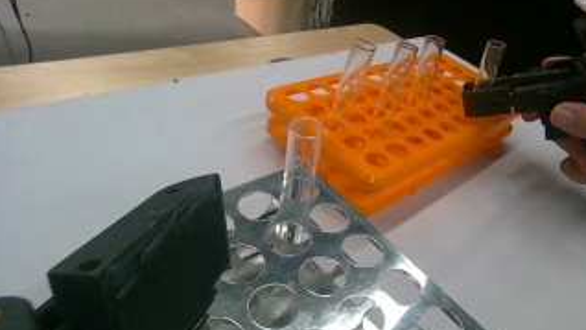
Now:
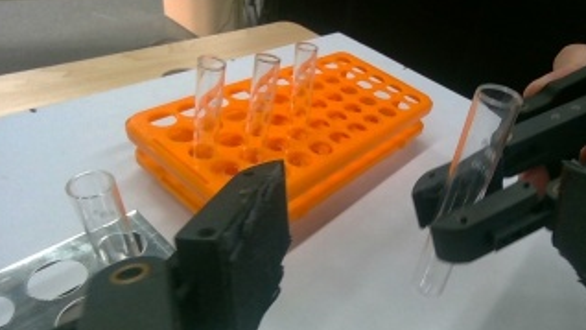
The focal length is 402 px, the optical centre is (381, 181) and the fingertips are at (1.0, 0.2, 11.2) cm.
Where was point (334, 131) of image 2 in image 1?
[442, 121]
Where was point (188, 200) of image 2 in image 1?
[321, 166]
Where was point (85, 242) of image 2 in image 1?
[274, 179]
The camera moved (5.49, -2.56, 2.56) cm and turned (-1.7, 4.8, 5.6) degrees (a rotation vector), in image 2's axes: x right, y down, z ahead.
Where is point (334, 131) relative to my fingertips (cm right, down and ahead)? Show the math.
Match in image 1: (442, 121)
Lens distortion: small
With the camera's turn undone = (442, 121) rotated by (1.7, -4.8, -5.6) degrees = (401, 105)
Disparity in x = 401 - 334 = 67 px
Pixels from centre = 401 - 381 = 20 px
Depth = (focal length * move right - pixels from centre * move ahead) / disparity = (402 * 5.49 - 20 * 2.56) / 67 = (2206.98 - 51.2) / 67 = 2155.78 / 67 = 32.2 cm
Right of the camera = (x - centre x) * depth / focal length = (334 - 381) * 32.2 / 402 = -3.8 cm
Down from the camera = (y - centre y) * depth / focal length = (131 - 181) * 32.2 / 402 = -4.0 cm
Offset = (right, down, depth) - fingertips = (-3.8, -4.0, 32.2) - (1.0, 0.2, 11.2) = (-4.8, -4.2, 21.0) cm
If I closed now, would that point be between the fingertips? no
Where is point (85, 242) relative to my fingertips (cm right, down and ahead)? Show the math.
Match in image 1: (274, 179)
Lens distortion: small
With the camera's turn undone = (274, 179) rotated by (1.7, -4.8, -5.6) degrees = (237, 179)
Disparity in x = 237 - 85 = 152 px
Pixels from centre = 237 - 381 = -144 px
Depth = (focal length * move right - pixels from centre * move ahead) / disparity = (402 * 5.49 - (-144) * 2.56) / 152 = (2206.98 - (-368.64)) / 152 = 2575.62 / 152 = 16.9 cm
Right of the camera: about -12.6 cm
Down from the camera: about 2.6 cm
Offset = (right, down, depth) - fingertips = (-12.6, 2.6, 16.9) - (1.0, 0.2, 11.2) = (-13.6, 2.4, 5.7) cm
If I closed now, would that point be between the fingertips? no
